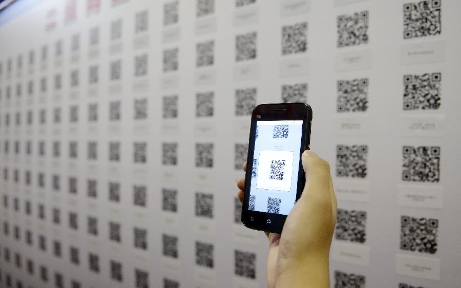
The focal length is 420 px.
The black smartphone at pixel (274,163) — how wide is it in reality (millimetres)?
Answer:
54 mm.
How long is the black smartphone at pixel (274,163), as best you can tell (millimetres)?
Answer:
122 mm.
